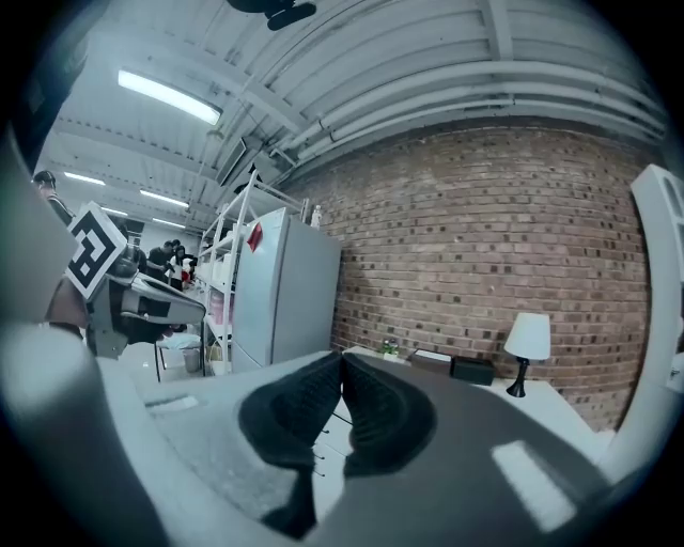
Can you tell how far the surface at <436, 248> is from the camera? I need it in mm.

908 mm.

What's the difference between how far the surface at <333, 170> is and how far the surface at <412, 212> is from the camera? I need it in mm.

534 mm.

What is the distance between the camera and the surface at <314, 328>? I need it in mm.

1063 mm.

